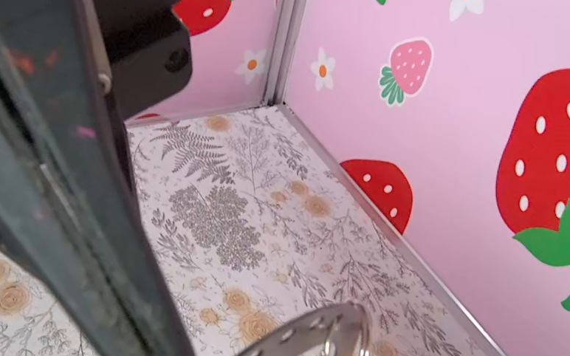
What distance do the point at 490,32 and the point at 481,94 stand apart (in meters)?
0.062

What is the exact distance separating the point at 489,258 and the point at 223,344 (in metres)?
0.335

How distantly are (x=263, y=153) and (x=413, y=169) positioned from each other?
221 millimetres

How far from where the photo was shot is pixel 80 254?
67 millimetres

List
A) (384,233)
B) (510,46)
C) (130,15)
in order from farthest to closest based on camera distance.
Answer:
(384,233) → (510,46) → (130,15)

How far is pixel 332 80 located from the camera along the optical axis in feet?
2.653

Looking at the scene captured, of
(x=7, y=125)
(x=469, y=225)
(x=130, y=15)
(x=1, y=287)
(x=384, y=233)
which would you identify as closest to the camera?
(x=7, y=125)

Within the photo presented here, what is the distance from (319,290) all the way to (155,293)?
54.1cm

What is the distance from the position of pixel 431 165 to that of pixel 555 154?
15.8 cm

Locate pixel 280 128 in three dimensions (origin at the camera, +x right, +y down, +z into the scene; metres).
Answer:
(-0.011, -0.074, 0.838)

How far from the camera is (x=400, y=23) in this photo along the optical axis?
2.245 feet

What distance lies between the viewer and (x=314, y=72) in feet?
2.770

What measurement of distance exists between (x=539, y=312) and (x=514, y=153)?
0.167 m

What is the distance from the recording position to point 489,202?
608mm

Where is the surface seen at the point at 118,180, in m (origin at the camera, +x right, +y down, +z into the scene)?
(-0.025, 0.001, 0.072)

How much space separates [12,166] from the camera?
0.221ft

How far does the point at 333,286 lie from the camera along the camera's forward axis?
0.603 m

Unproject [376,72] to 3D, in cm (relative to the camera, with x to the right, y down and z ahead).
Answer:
(12.5, -13.6, 72.9)

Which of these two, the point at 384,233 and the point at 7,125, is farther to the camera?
the point at 384,233

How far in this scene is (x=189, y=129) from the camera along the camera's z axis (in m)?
0.778

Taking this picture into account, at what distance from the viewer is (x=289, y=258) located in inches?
24.49

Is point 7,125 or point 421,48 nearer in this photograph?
point 7,125
